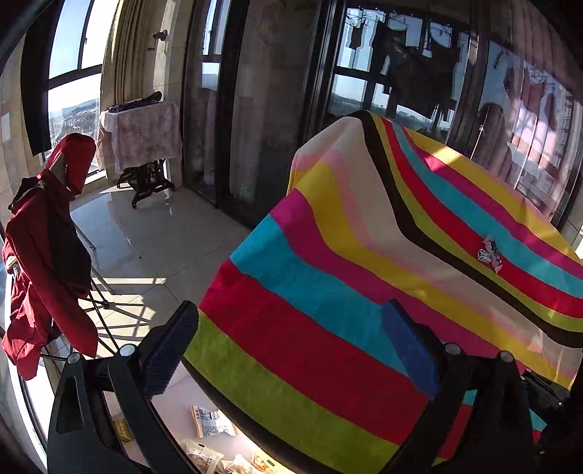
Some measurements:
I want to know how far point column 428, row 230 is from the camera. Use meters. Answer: 0.370m
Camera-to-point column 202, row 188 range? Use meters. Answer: 1.685m
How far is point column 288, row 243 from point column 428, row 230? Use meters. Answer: 0.287m
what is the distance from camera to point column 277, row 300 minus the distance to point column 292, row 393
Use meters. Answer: 0.070m
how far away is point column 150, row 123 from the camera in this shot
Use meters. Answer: 1.137m
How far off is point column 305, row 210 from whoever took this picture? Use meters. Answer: 0.248m
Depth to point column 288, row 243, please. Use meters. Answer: 0.259m
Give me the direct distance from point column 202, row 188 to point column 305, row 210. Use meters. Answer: 1.655m
